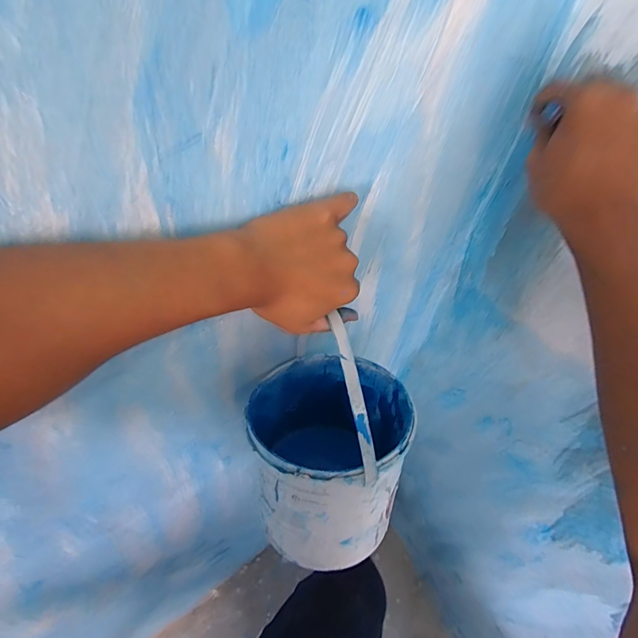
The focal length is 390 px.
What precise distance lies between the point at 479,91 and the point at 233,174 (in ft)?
0.875

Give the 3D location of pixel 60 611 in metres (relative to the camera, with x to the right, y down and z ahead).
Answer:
(-0.342, 0.387, 0.511)

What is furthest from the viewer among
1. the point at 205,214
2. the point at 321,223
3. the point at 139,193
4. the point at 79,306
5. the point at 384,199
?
the point at 384,199

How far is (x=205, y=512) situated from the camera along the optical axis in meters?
0.613

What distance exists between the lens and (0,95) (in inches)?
7.00

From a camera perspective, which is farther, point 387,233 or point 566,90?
point 387,233

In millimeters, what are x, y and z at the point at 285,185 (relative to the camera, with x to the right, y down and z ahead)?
(-26, -105, 315)

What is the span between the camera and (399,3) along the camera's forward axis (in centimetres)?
27.5

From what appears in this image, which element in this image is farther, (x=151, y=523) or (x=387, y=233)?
(x=151, y=523)

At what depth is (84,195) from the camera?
22.5cm

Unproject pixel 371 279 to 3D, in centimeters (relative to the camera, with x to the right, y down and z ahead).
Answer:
(6.4, -4.8, 48.5)

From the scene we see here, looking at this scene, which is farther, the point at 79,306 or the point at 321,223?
the point at 321,223

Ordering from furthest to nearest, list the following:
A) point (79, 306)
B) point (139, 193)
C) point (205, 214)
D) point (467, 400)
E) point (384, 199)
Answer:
point (467, 400) → point (384, 199) → point (205, 214) → point (139, 193) → point (79, 306)

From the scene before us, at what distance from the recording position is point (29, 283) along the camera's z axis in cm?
19.7

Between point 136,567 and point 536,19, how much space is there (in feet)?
2.729

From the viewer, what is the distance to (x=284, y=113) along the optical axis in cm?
27.4

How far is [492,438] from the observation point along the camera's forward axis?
63.5cm

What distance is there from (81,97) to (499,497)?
0.745 metres

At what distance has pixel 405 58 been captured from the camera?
1.011ft

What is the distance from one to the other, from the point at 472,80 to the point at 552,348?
33.1 centimetres

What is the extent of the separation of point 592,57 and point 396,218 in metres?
0.236

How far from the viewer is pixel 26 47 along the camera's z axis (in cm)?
17.4

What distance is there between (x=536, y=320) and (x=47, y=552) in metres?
0.629
